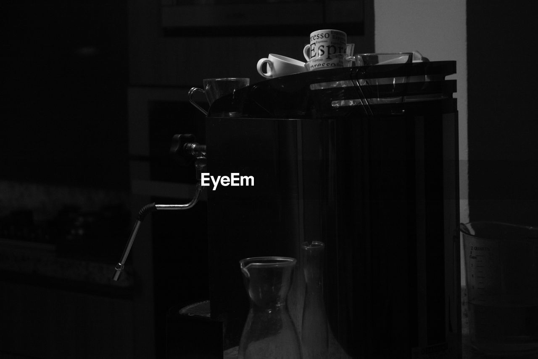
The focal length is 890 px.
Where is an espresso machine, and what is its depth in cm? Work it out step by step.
Position in the image: (340, 201)
Edge pixels: (333, 356), (344, 67)
Apparent span = sqrt((344 - 333)^2 + (356 - 67)^2) = 289 px
Actual span ≈ 39.7 cm
Depth = focal length * actual span / apparent span = 890 * 39.7 / 289 = 122.3 cm
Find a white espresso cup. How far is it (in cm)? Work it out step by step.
Position in the image: (279, 65)
Edge pixels: (256, 66), (304, 65)
Apparent span = sqrt((304 - 256)^2 + (66 - 65)^2) = 48 px
Actual span ≈ 7.3 cm
Depth = focal length * actual span / apparent span = 890 * 7.3 / 48 = 135.4 cm
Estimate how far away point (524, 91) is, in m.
1.555
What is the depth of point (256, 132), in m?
1.254
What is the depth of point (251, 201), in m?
1.263
